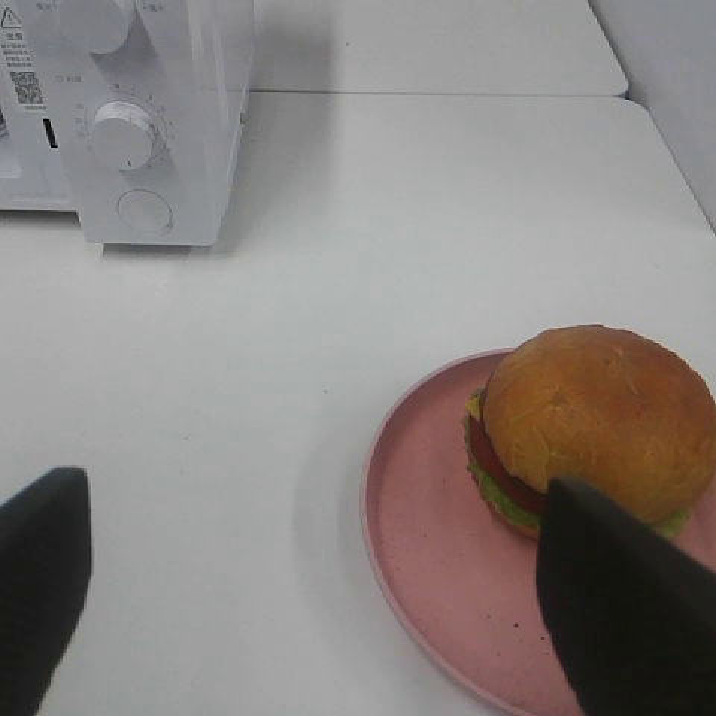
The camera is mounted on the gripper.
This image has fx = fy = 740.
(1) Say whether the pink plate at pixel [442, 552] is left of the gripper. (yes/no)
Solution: No
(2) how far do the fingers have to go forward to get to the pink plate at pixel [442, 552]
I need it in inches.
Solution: 7.8
